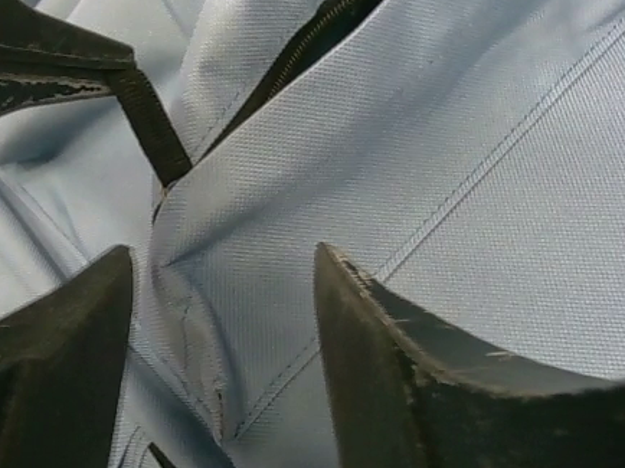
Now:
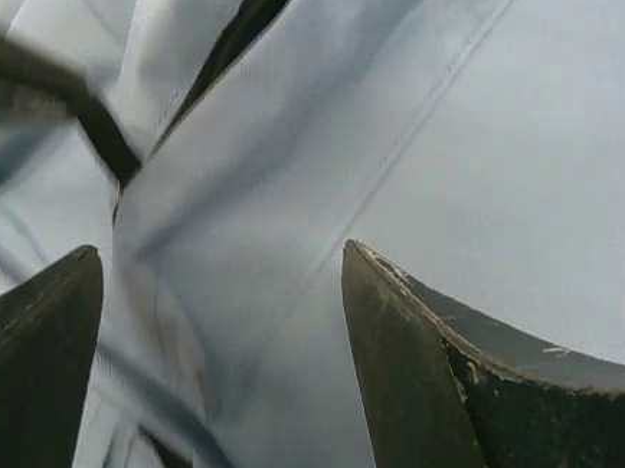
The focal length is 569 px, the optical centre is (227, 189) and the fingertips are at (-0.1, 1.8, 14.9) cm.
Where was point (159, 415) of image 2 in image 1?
[172, 434]
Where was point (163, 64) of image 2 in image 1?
[227, 62]
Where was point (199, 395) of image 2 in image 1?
[217, 416]
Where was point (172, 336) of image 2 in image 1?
[198, 349]
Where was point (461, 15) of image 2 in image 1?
[560, 46]
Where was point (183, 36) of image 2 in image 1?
[252, 35]
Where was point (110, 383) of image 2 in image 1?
[132, 393]
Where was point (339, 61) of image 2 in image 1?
[419, 80]
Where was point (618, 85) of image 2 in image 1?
out of view
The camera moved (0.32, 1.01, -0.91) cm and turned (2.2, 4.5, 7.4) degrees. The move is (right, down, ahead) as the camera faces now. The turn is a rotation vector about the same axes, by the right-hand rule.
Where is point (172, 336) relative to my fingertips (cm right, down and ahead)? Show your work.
In image 1: (198, 349)
Lens distortion: small
Without the rotation = (198, 349) rotated by (-2.2, -4.5, -7.4) degrees = (175, 379)
Shift in y = 379 - 336 = 43 px
Pixels from centre = 379 - 189 = 190 px
Depth = (focal length × move down - pixels from centre × move ahead) / shift = (569 × 1.01 - 190 × (-0.91)) / 43 = (574.69 - (-172.9)) / 43 = 747.59 / 43 = 17.4 cm
Right of the camera = (x - centre x) × depth / focal length = (172 - 227) × 17.4 / 569 = -1.7 cm
Down from the camera = (y - centre y) × depth / focal length = (336 - 189) × 17.4 / 569 = 4.5 cm
Offset = (right, down, depth) - fingertips = (-1.7, 4.5, 17.4) - (-0.1, 1.8, 14.9) = (-1.6, 2.7, 2.5) cm
Between the fingers? no
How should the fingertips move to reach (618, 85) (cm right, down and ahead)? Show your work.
In image 1: out of view, so can't triangulate
Estimated depth ≈ 17.3 cm
Right of the camera ≈ 12.1 cm
Down from the camera ≈ -3.2 cm
Offset = (right, down, depth) - fingertips = (12.1, -3.2, 17.3) - (-0.1, 1.8, 14.9) = (12.2, -5.0, 2.4) cm
Between the fingers? no
